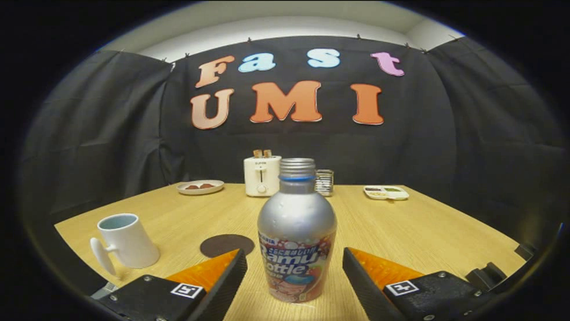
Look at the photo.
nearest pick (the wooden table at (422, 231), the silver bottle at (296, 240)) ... the silver bottle
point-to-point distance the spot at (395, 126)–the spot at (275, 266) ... 103.0 cm
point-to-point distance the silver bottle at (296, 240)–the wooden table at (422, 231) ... 36.6 cm
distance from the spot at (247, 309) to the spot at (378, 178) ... 97.1 cm
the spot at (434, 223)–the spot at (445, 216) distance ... 8.6 cm
